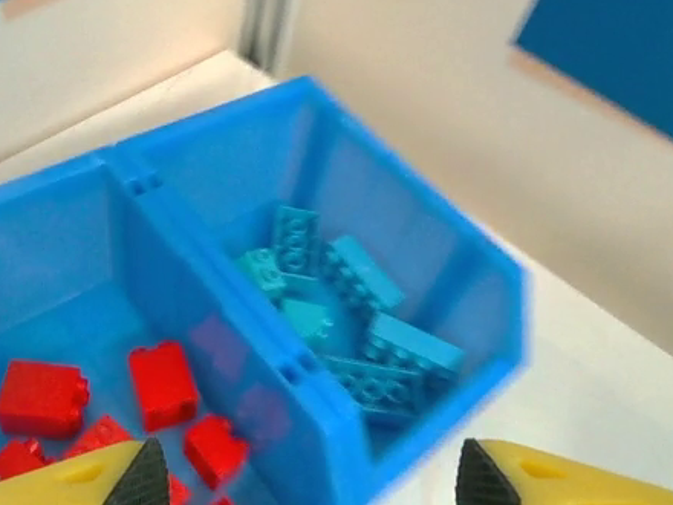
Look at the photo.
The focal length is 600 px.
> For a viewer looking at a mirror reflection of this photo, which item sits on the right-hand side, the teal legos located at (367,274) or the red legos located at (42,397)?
the red legos
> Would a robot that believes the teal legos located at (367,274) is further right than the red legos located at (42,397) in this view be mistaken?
no
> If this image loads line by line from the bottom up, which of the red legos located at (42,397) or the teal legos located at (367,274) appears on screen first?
the red legos
